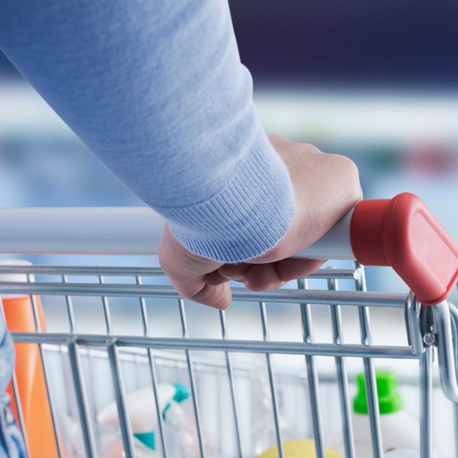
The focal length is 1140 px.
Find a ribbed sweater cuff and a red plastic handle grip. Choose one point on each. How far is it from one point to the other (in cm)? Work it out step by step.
Ribbed sweater cuff: at (239, 209), depth ≈ 74.3 cm
Red plastic handle grip: at (408, 245), depth ≈ 80.2 cm
Offset in the image plane ≈ 11.8 cm
Depth offset = 80.2 - 74.3 = 5.9 cm
Straight-line distance = √(offset in the image plane² + depth offset²) = √(11.8² + 5.9²) = 13.2 cm
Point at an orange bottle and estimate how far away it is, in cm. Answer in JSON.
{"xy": [32, 387], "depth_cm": 124.4}
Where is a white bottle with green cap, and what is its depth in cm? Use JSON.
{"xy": [388, 424], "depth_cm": 132.7}
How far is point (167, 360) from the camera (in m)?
1.429
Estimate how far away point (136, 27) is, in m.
0.677
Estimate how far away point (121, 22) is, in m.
0.674
